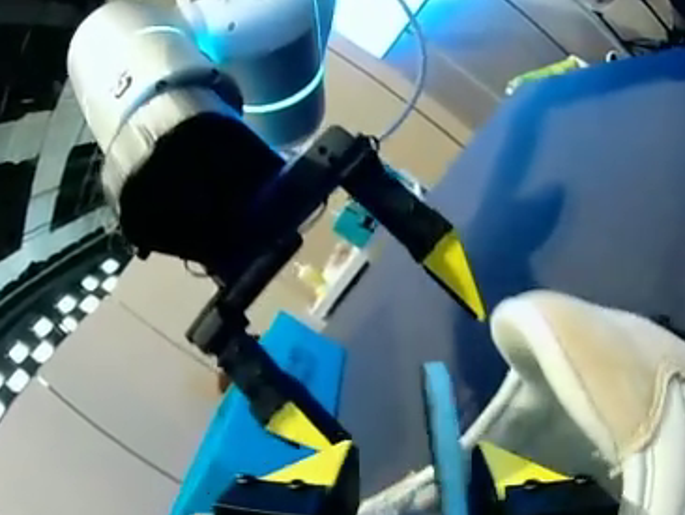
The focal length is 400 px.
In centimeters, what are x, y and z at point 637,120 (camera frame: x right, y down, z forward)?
(27.1, -14.1, 28.5)

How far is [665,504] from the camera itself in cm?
4.9

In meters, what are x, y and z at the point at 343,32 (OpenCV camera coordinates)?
(-0.042, -1.127, 1.769)

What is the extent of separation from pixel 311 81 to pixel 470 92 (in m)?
1.840

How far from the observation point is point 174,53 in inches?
8.21

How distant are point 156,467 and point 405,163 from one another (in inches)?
86.45

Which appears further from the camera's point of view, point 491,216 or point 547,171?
point 491,216

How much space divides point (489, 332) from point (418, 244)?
19.1cm

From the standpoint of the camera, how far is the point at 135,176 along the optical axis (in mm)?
129

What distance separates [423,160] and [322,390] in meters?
1.841

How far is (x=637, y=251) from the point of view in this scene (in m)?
0.205

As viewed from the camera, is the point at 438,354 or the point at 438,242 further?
the point at 438,354

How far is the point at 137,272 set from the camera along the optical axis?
242.4cm

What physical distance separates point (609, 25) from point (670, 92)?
5.621 ft

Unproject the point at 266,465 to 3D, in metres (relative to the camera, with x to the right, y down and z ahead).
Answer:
(-0.092, 0.223, 0.388)

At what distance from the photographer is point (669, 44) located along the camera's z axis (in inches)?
44.79

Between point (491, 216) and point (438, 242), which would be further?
point (491, 216)

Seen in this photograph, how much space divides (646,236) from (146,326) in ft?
8.614

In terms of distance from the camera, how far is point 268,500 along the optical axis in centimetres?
7.6

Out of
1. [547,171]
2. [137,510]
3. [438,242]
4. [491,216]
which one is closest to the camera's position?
[438,242]

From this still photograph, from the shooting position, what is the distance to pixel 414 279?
0.597 m

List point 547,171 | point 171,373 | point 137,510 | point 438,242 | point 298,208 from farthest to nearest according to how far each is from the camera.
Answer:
point 171,373 > point 137,510 > point 547,171 > point 298,208 > point 438,242

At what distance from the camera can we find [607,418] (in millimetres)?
60
